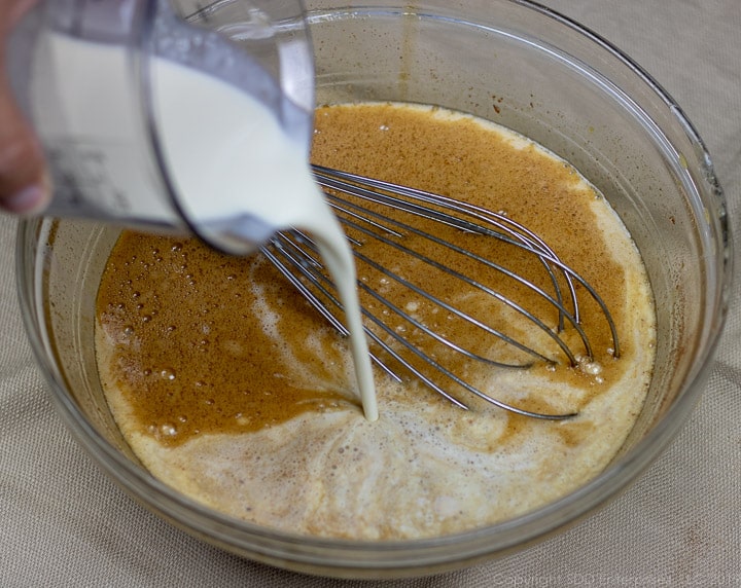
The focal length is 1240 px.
Quick check: width of the metal whisk? Answer in inches. Leave out the unit.

2.7

